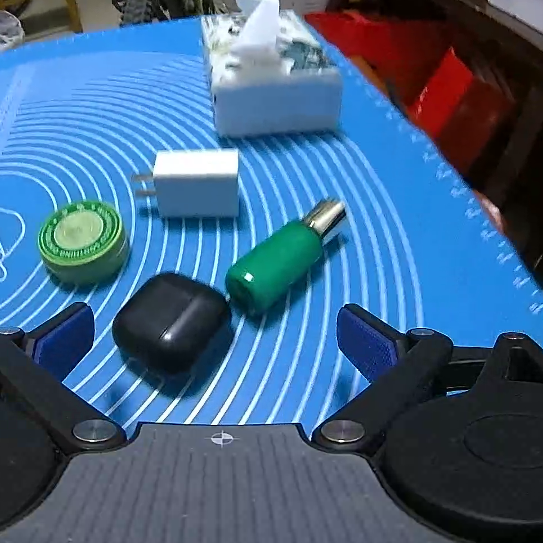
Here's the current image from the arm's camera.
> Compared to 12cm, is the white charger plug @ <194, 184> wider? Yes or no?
no
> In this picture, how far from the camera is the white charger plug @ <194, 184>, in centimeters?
22.8
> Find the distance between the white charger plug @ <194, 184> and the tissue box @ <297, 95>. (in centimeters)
10.8
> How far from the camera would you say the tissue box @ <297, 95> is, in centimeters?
28.2
